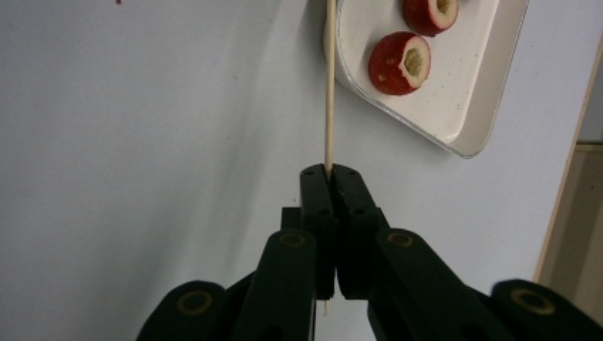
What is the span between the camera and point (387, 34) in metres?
0.157

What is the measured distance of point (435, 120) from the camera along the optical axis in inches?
7.95

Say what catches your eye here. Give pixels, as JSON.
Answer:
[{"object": "thin wooden skewer", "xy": [330, 87]}]

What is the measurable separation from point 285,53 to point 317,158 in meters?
0.052

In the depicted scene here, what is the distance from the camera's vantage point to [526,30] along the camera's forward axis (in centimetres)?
26.2

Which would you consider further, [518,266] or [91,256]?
[518,266]

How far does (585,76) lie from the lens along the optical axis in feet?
1.170

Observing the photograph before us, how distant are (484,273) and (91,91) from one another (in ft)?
1.045

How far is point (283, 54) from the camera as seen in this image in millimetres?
138

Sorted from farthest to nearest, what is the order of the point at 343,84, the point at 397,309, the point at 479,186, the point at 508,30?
the point at 479,186 > the point at 508,30 > the point at 343,84 > the point at 397,309

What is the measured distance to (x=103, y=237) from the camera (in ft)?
0.352

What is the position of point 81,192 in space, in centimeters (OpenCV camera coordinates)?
(-7.3, 0.7, 10.2)

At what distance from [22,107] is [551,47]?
0.393m

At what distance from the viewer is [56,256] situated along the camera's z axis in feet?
0.329

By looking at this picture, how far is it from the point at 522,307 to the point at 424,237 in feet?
0.577

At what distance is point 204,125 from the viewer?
122 millimetres

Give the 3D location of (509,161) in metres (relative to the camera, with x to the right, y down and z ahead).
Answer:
(0.188, -0.008, 0.277)

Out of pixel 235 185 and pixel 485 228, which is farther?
pixel 485 228
